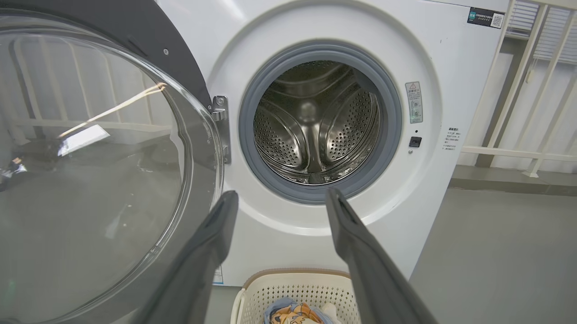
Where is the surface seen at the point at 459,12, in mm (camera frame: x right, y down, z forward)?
(280, -240, 349)

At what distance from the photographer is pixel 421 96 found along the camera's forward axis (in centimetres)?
40.9

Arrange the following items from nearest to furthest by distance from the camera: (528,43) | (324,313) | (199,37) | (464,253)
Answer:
(199,37) < (324,313) < (464,253) < (528,43)

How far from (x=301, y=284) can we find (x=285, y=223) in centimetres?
15.0

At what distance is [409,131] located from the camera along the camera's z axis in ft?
1.430

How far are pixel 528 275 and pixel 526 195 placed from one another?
0.774 meters

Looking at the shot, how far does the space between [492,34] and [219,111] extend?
48.6 centimetres

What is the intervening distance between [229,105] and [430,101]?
37.5 cm

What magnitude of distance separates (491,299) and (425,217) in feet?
1.327

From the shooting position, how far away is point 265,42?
0.373 metres

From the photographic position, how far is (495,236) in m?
0.868

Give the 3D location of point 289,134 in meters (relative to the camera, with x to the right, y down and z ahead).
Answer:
(0.003, -0.080, 0.761)

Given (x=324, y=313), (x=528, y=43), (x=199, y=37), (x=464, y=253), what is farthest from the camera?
(x=528, y=43)

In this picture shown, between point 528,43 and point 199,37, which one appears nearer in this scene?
point 199,37

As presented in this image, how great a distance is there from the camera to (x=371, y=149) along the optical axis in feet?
1.579

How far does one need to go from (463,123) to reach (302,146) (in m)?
0.446

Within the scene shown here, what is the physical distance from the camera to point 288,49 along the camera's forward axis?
38.1cm

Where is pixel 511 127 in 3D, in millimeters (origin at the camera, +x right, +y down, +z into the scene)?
(1299, -180, 1243)

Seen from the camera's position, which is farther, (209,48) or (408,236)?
(408,236)

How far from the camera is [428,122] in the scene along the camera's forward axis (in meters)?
0.427

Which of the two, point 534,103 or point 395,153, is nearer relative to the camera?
point 395,153

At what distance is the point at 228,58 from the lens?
1.255 feet

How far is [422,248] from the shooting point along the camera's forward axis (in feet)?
1.733
